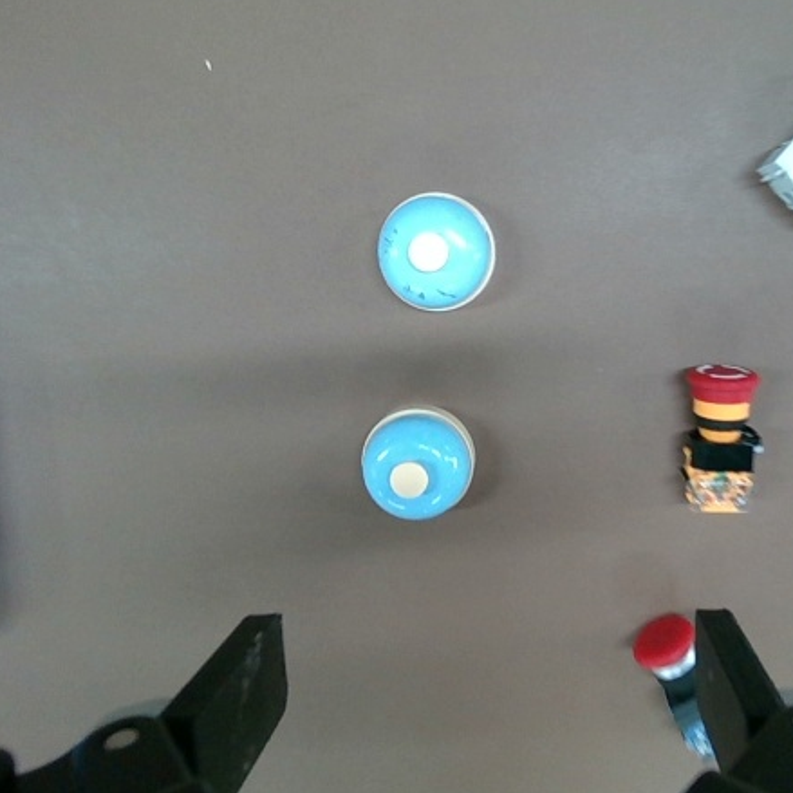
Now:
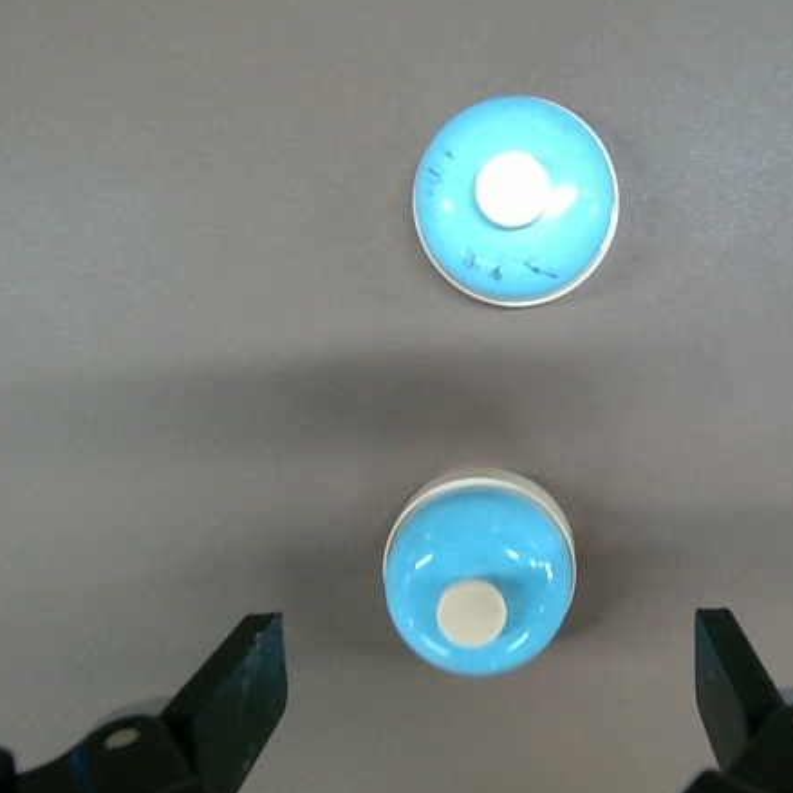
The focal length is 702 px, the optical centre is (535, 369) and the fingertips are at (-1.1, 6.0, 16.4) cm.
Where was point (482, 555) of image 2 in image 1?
[416, 451]
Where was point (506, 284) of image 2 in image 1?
[427, 301]
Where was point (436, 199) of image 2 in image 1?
[389, 255]
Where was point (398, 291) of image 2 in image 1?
[369, 301]
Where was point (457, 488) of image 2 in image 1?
[404, 415]
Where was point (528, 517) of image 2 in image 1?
[443, 431]
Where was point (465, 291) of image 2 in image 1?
[408, 303]
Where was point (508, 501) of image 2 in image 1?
[432, 422]
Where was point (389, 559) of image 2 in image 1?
[365, 453]
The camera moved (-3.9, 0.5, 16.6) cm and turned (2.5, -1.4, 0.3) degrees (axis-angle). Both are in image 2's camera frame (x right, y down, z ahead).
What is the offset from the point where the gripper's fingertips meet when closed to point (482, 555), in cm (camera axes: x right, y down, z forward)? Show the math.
Same point in image 1: (416, 451)
Lens distortion: small
With the camera's turn undone = (416, 451) rotated by (-2.5, 1.4, -0.3) degrees = (433, 482)
Disparity in y = 482 - 555 = -73 px
Pixels from centre = 482 - 369 = 113 px
Depth = (focal length · move down - pixels from centre · move ahead) / disparity = (702 · 0.5 - 113 · 16.6) / (-73) = (351 - 1875.8) / (-73) = -1524.8 / (-73) = 20.9 cm
Right of the camera = (x - centre x) · depth / focal length = (482 - 535) · 20.9 / 702 = -1.6 cm
Down from the camera = (y - centre y) · depth / focal length = (555 - 369) · 20.9 / 702 = 5.5 cm
From the fingertips = (right, down, depth) - fingertips = (-1.6, 5.5, 20.9) - (-1.1, 6.0, 16.4) = (-0.5, -0.5, 4.5) cm
Between the fingers? no
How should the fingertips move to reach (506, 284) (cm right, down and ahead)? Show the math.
Same point in image 1: (427, 301)
Lens distortion: small
With the camera's turn undone = (427, 301) rotated by (-2.5, 1.4, -0.3) degrees = (445, 333)
Disparity in x = 445 - 506 = -61 px
Pixels from centre = 445 - 535 = -90 px
Depth = (focal length · move right - pixels from centre · move ahead) / disparity = (702 · (-3.9) - (-90) · 16.6) / (-61) = (-2737.8 - (-1494)) / (-61) = -1243.8 / (-61) = 20.4 cm
Right of the camera = (x - centre x) · depth / focal length = (506 - 535) · 20.4 / 702 = -0.8 cm
Down from the camera = (y - centre y) · depth / focal length = (284 - 369) · 20.4 / 702 = -2.5 cm
From the fingertips = (right, down, depth) - fingertips = (-0.8, -2.5, 20.4) - (-1.1, 6.0, 16.4) = (0.3, -8.5, 4.0) cm
Between the fingers? no
